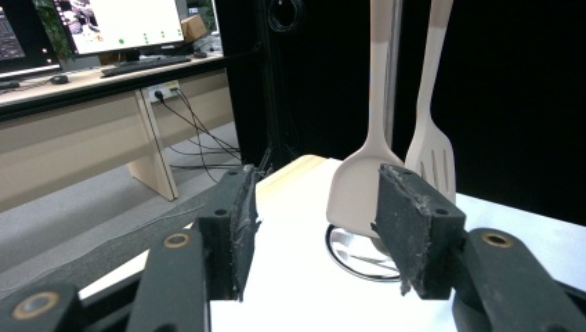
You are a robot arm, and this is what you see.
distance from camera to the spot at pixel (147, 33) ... 172 centimeters.
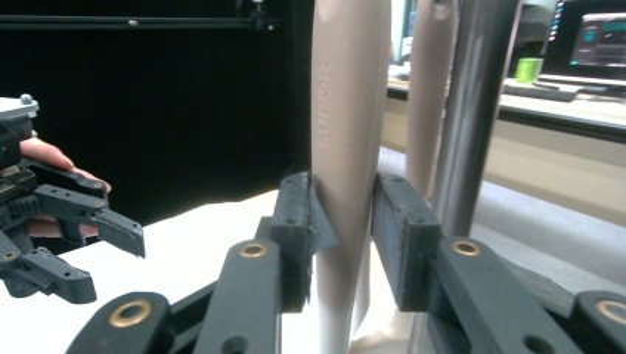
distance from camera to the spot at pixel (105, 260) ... 55 centimeters.
